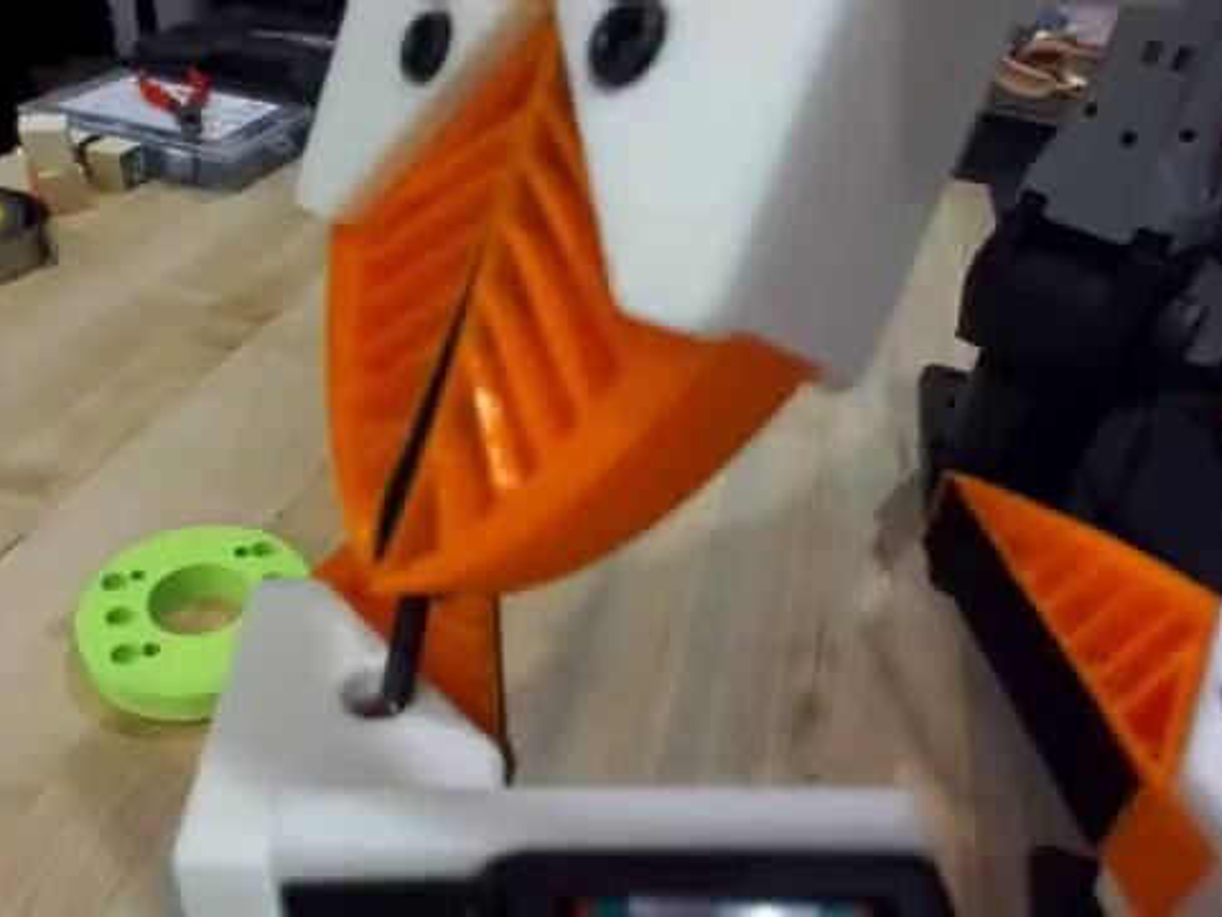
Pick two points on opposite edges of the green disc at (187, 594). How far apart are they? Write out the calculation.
Real span ≈ 8.4 cm
Opposite edges: (114, 701), (234, 527)
Span in the image = √((234 - 114)² + (701 - 527)²) = 211 px
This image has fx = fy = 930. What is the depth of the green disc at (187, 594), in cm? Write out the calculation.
Distance from the camera = focal length · real span / span in the image = 930 · 8.4 / 211 = 37.0 cm
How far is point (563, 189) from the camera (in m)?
0.128
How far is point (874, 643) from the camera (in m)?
0.388
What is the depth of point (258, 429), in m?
0.474
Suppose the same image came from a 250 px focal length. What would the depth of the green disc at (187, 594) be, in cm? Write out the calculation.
Distance from the camera = focal length · real span / span in the image = 250 · 8.4 / 211 = 10.0 cm
